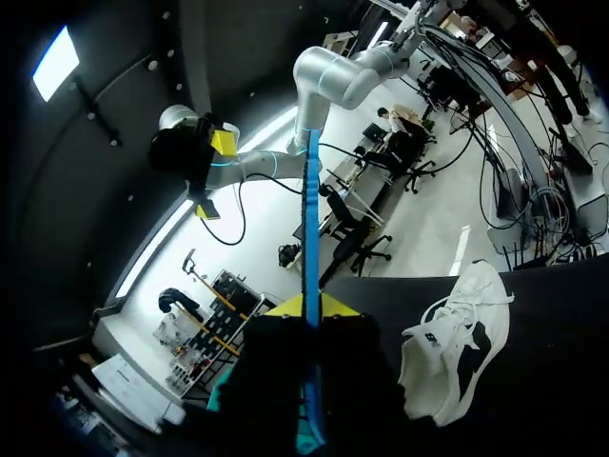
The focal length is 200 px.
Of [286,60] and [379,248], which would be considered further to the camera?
[286,60]

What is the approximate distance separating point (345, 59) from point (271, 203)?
10.021 feet

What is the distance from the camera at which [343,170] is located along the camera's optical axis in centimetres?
380.1

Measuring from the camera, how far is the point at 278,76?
3.426 meters

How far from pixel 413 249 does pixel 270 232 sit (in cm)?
218.7

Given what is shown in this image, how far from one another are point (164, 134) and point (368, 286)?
0.653m

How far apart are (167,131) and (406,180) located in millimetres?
3576

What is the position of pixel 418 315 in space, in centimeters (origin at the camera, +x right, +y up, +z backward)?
(22.3, -18.6, -33.5)

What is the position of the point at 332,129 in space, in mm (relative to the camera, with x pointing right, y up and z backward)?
(492, 1983, -3842)

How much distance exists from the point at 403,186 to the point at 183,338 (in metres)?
4.623

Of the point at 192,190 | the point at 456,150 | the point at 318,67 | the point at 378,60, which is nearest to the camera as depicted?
the point at 192,190

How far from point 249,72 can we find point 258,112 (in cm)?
89.7

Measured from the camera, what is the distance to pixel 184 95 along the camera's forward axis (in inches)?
75.30

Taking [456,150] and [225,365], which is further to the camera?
[225,365]

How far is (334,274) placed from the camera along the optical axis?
124.50 inches

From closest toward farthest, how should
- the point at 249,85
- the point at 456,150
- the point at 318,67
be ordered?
1. the point at 318,67
2. the point at 456,150
3. the point at 249,85

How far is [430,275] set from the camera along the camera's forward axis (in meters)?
1.334

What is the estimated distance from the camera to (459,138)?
2248 millimetres

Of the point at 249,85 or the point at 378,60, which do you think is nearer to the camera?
the point at 378,60

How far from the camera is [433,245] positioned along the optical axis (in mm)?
1559

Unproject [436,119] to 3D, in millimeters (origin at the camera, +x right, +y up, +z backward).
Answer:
(3176, 2610, -3762)

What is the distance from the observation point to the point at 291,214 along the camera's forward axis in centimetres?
336.3

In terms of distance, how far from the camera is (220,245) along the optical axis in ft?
9.808
